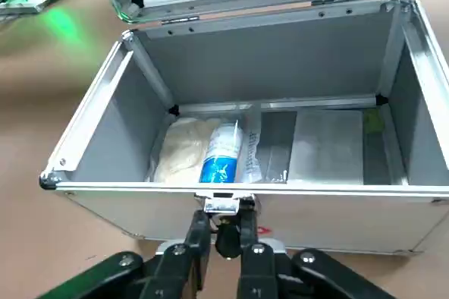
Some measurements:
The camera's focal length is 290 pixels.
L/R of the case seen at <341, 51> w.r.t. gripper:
Right
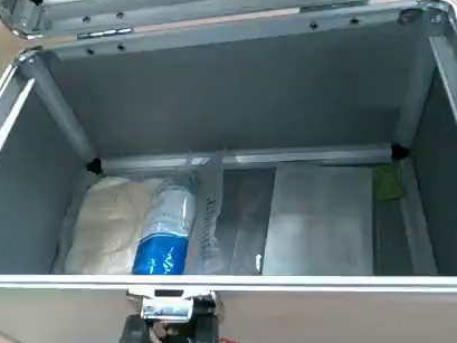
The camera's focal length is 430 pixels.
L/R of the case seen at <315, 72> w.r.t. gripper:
Right
